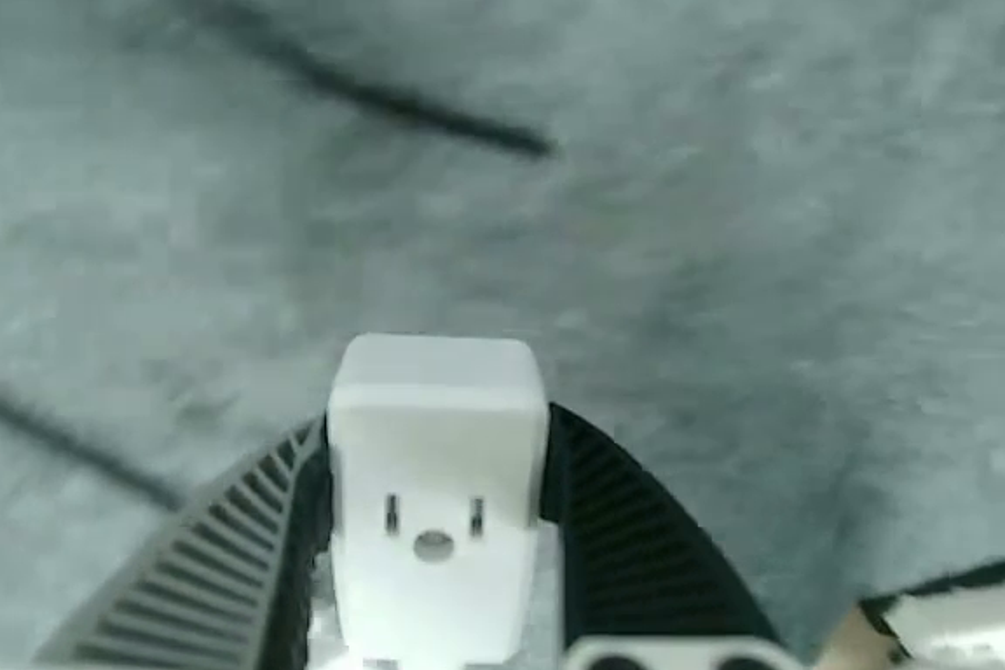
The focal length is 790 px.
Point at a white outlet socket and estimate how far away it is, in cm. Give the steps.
Pixel: (433, 496)
Edge pixels: (333, 509), (539, 517)
Span in pixels = √((539 - 333)² + (517 - 509)²) = 206 px
Physical span ≈ 3.0 cm
Depth = focal length · physical span / span in pixels = 790 · 3.0 / 206 = 11.5 cm
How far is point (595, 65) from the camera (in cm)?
15.6
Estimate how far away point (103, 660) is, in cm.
7.6
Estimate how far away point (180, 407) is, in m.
0.196
